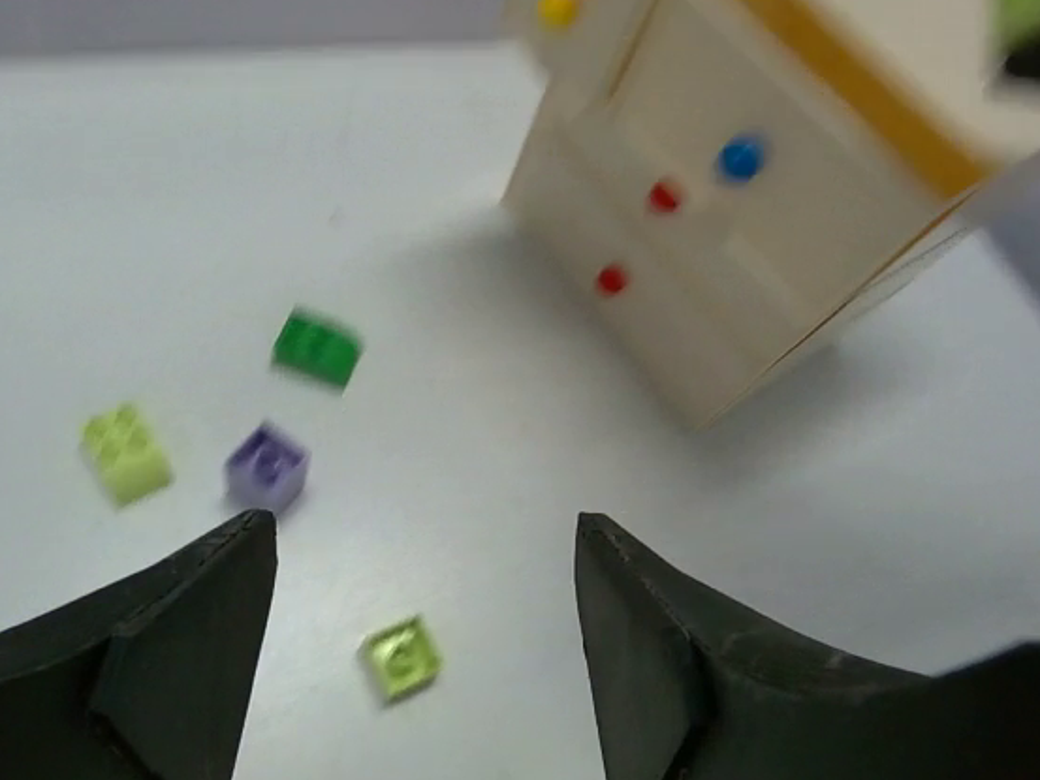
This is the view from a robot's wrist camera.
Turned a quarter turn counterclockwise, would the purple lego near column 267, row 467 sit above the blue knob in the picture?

no

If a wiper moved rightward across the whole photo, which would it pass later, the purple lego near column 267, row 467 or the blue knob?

the blue knob

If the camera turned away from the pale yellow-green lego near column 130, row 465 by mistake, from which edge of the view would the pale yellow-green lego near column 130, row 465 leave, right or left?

left

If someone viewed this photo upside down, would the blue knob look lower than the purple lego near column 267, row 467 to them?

yes

